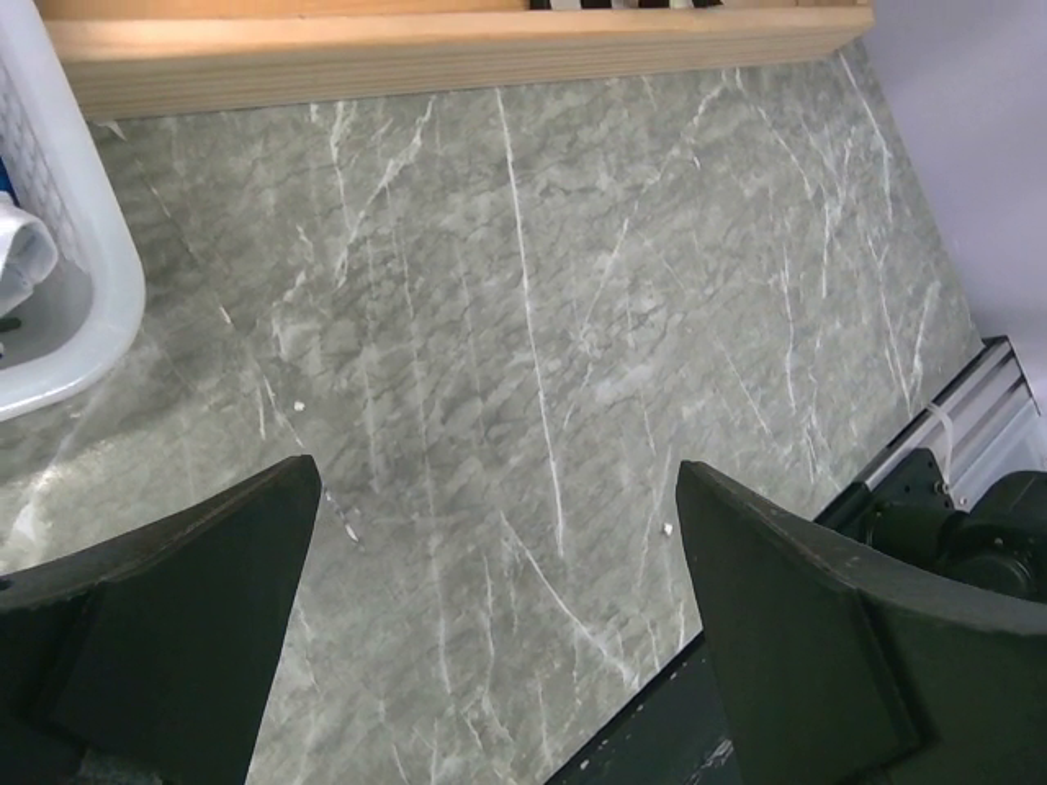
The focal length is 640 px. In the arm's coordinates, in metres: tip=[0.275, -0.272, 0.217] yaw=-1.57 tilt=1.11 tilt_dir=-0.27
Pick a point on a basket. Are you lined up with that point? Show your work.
Basket: pixel (77, 322)
Where the gripper would land if lowered straight down: (325, 485)
Offset right in the image ~ -0.100 m
Offset up in the image ~ 0.049 m
Image right, in the arm's axes = (cos(yaw), sin(yaw)) = (cos(-1.57), sin(-1.57)) = (0.001, -1.000)
Image up, in the arm's axes = (-sin(yaw), cos(yaw)) = (1.000, 0.001)
Move = offset right * image right + offset up * image up = -0.100 * (0.001, -1.000) + 0.049 * (1.000, 0.001) = (0.049, 0.100) m
Goal = tip + move = (0.275, -0.272) + (0.049, 0.100) = (0.324, -0.172) m
Distance to move = sqrt(0.049**2 + 0.100**2) = 0.111 m
Lined up (within 0.02 m)? 0.111 >= 0.02, so no
